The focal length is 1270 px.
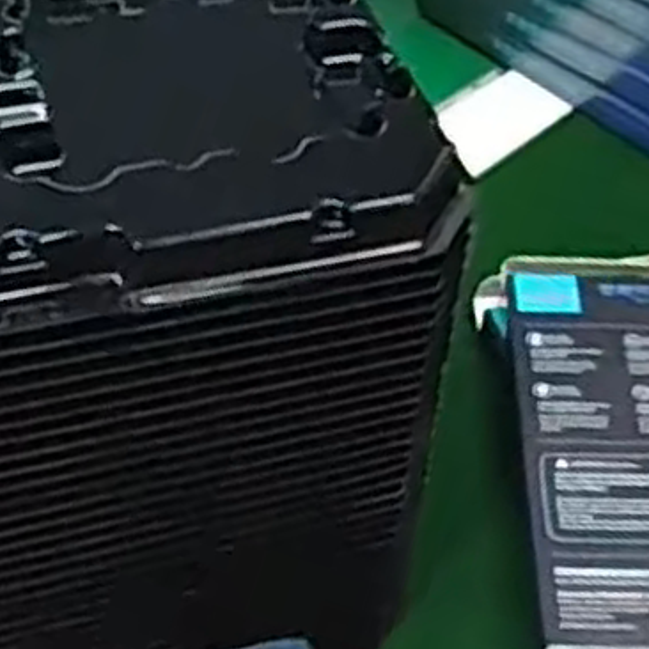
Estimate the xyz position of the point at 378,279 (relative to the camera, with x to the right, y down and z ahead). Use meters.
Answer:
(0.012, -0.010, 0.293)

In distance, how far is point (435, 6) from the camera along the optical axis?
0.652 metres

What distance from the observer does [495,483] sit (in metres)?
0.453

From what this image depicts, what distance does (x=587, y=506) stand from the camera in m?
0.414

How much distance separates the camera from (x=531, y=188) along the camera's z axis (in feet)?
1.870

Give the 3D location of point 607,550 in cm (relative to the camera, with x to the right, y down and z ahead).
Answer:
(9.1, 7.3, 40.3)

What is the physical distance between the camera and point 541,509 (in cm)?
40.9

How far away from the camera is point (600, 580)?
0.395m

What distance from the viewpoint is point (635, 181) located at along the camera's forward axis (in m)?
0.586

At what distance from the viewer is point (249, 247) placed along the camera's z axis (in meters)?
0.278

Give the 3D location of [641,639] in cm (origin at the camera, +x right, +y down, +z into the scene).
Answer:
(9.6, 9.6, 37.9)

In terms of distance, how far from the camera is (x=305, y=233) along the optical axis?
278 mm

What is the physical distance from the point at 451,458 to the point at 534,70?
25.2cm
